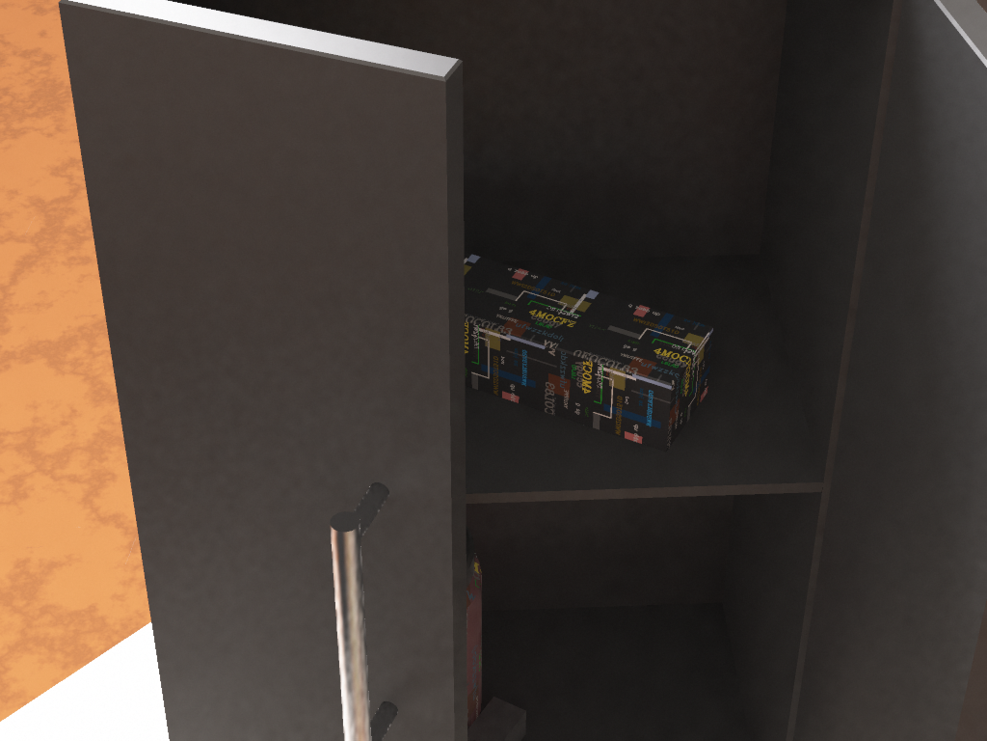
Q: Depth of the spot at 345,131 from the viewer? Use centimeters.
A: 63.6 centimeters.
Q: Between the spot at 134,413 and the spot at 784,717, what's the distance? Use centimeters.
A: 35.6 centimeters.
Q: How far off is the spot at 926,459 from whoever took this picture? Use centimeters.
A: 70.8 centimeters.
